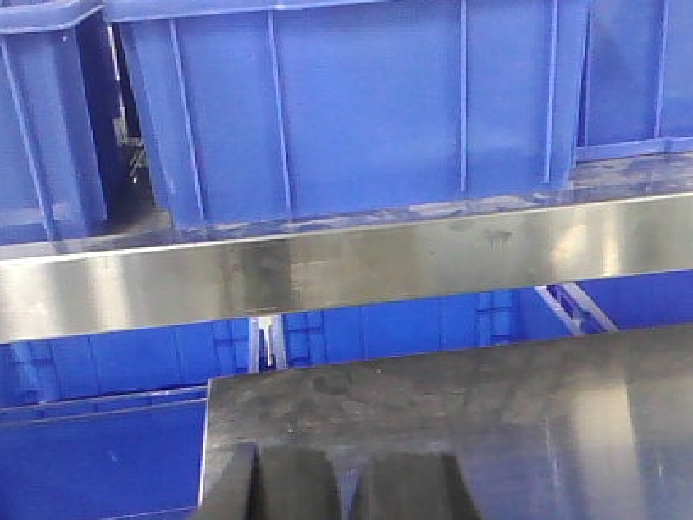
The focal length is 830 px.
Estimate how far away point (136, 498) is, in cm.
116.9
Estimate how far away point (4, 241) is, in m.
0.610
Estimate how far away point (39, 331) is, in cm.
58.7
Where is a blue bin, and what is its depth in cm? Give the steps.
Position in the image: (299, 97)
Opposite edges: (136, 102), (582, 65)
Size in pixels = √((582 − 136)² + (102 − 65)²) = 448 px
Physical size ≈ 32.7 cm
Distance from the camera = focal length × physical size ÷ size in pixels = 830 × 32.7 ÷ 448 = 60.6 cm
